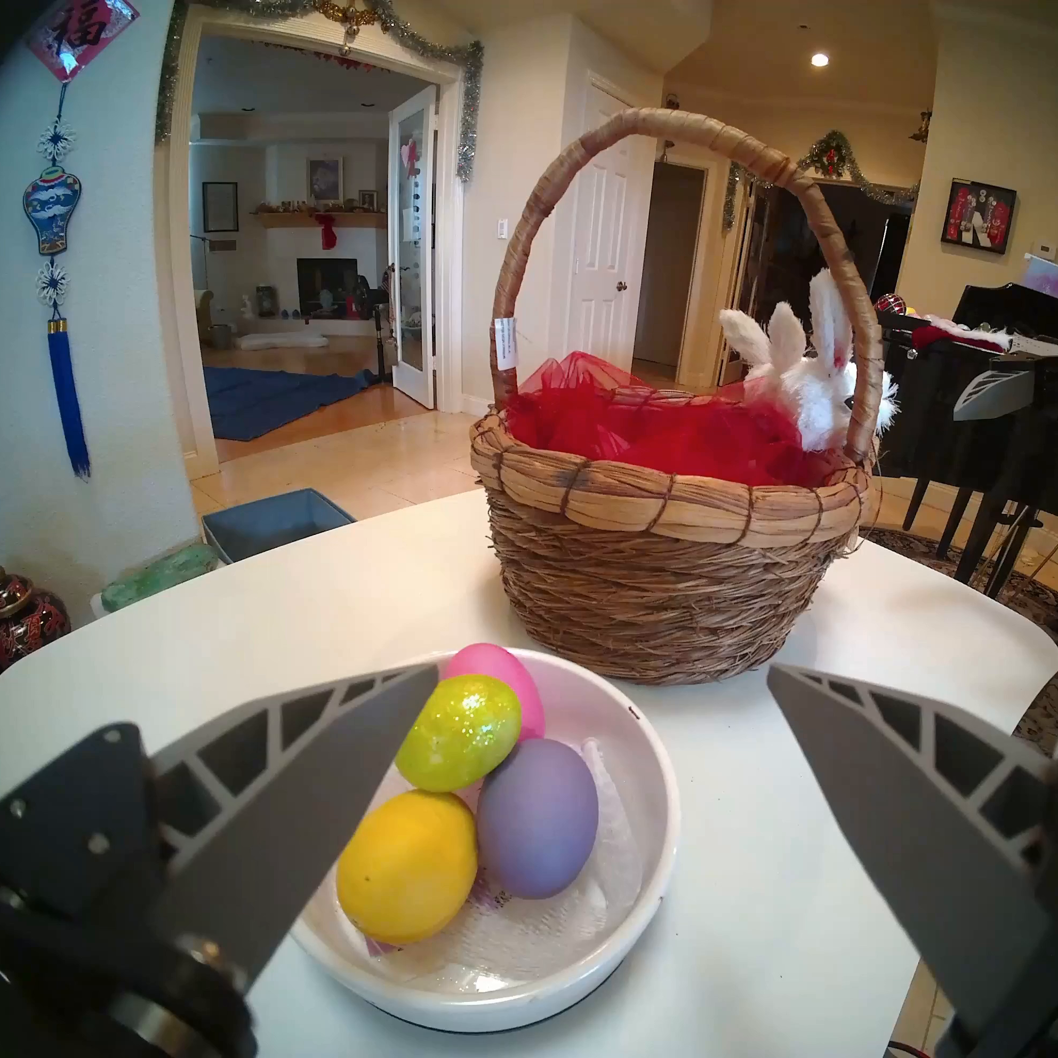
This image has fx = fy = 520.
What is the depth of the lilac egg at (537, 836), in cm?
16.0
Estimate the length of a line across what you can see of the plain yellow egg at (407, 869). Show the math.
Actual span ≈ 4.8 cm
Endpoints: (367, 935), (453, 794)
Span in pixels = sqrt((453 - 367)^2 + (935 - 794)^2) = 165 px
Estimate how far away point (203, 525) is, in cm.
125.8
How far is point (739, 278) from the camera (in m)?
4.273
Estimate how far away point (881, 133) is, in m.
3.306
